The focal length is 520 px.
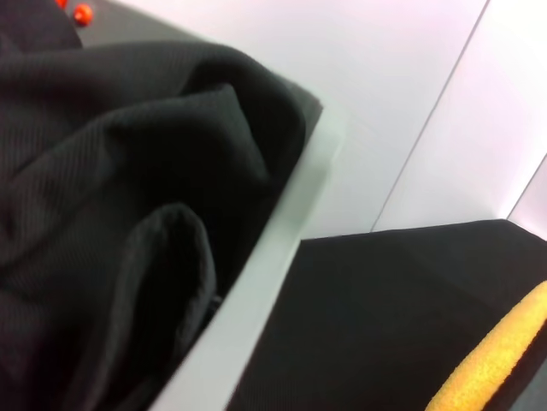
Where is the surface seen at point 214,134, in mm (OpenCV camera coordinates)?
(-15, -21, 145)

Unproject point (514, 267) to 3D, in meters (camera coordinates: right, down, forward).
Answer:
(0.315, 0.076, 0.673)

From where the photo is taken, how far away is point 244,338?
110mm

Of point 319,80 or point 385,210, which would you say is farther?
point 385,210

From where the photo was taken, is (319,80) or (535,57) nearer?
(319,80)

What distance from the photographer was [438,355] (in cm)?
43.9

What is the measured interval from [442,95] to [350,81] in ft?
0.493

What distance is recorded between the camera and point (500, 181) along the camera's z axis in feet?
2.548

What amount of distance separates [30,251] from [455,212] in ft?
2.270

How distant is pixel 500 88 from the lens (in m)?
0.628

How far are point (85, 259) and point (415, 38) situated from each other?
0.421 meters

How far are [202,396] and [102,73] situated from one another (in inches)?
3.75

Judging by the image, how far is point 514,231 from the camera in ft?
2.709

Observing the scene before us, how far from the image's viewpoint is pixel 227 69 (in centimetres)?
15.8

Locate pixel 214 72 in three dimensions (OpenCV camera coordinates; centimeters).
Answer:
(-1.6, -4.1, 15.9)

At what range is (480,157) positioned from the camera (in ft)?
2.291

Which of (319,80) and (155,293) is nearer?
(155,293)

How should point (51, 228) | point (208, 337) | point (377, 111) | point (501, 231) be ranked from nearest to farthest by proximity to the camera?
point (208, 337) → point (51, 228) → point (377, 111) → point (501, 231)

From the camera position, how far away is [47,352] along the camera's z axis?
13.2 cm

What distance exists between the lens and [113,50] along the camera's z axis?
0.153m

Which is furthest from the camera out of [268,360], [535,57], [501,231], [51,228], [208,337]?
[501,231]

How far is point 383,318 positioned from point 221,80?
0.348 m

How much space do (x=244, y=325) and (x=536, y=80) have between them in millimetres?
682
